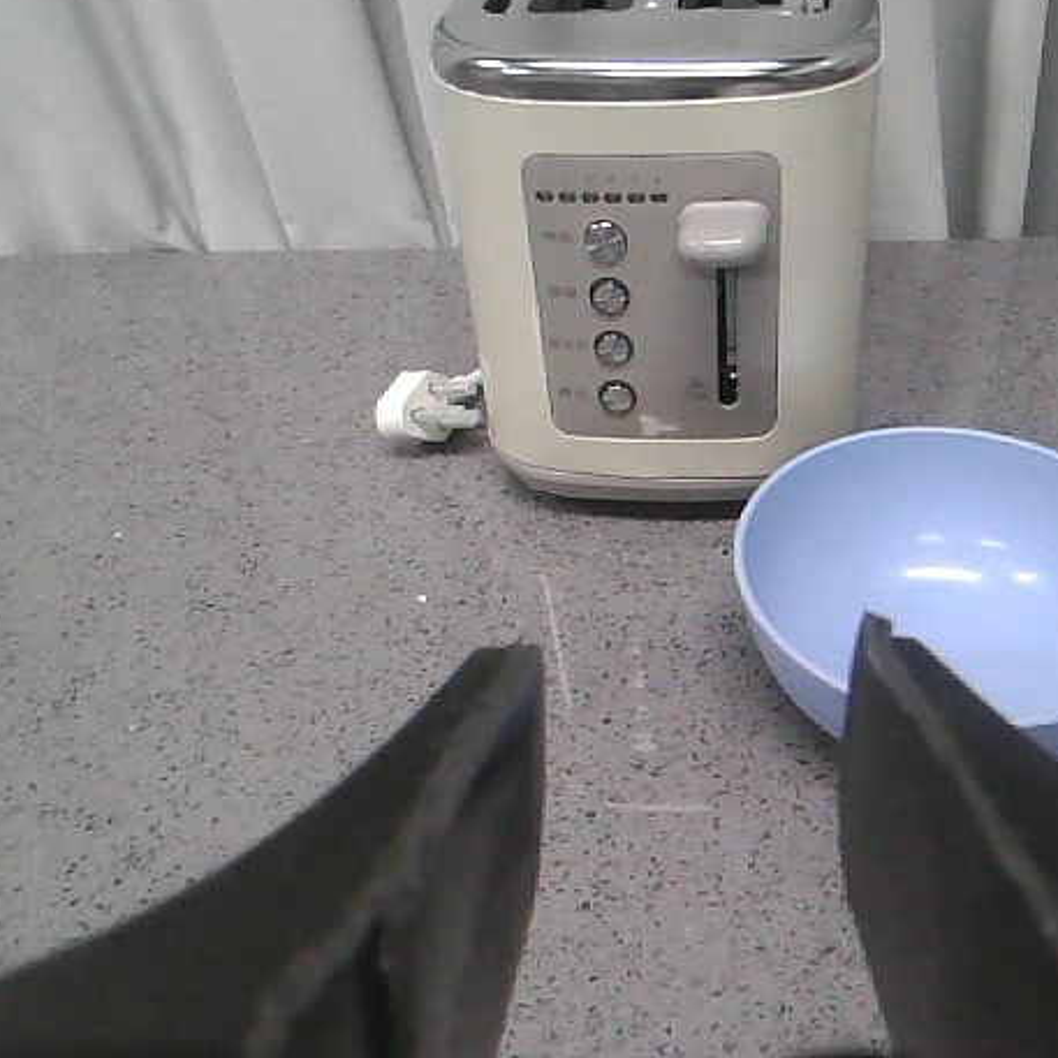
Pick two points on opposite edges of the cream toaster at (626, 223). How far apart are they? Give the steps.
Physical size ≈ 13.6 cm
Opposite edges: (459, 223), (864, 223)
Apparent size = 864 - 459 = 405 px
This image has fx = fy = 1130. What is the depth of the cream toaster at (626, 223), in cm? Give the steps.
Depth = focal length * physical size / apparent size = 1130 * 13.6 / 405 = 37.9 cm
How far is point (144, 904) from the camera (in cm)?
32.0
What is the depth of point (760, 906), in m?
0.312
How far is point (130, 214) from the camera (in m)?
0.646
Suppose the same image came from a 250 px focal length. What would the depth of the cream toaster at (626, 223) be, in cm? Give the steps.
Depth = focal length * physical size / apparent size = 250 * 13.6 / 405 = 8.4 cm
